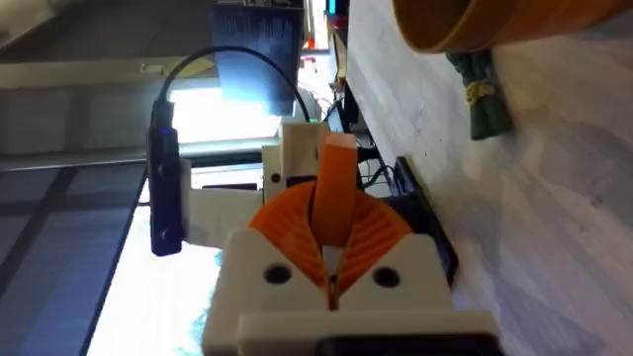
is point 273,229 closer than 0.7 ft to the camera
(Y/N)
Y.
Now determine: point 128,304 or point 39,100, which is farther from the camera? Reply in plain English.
Point 39,100, it's more distant.
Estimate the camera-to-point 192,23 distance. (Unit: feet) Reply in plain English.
Approximately 12.7 ft.
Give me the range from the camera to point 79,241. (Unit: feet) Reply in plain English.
I'd estimate 9.7 ft.
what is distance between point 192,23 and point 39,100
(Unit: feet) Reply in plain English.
I get 5.4 ft.
